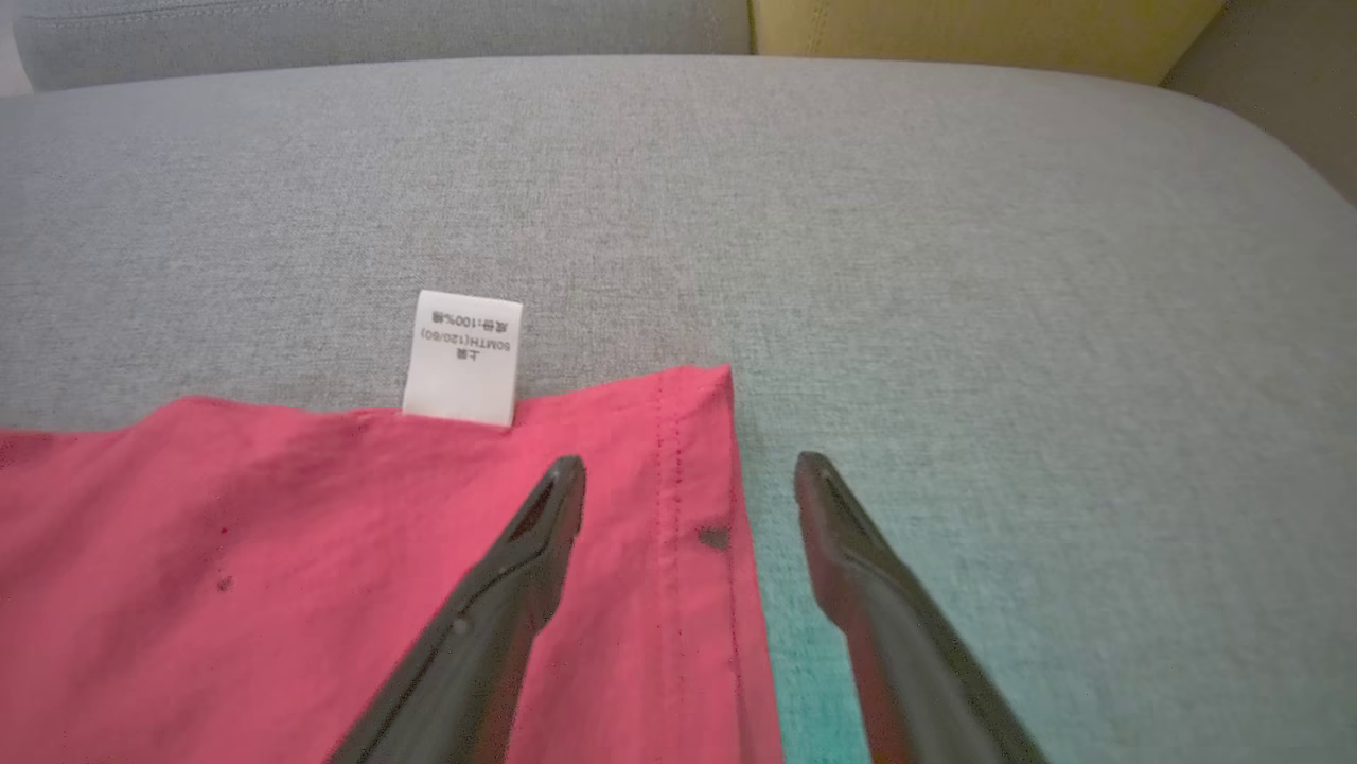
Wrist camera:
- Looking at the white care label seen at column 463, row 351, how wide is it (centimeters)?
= 2.9
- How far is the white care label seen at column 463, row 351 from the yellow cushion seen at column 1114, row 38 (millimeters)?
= 460
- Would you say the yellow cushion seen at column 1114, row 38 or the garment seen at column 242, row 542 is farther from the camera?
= yellow cushion
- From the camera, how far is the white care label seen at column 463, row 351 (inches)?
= 5.8
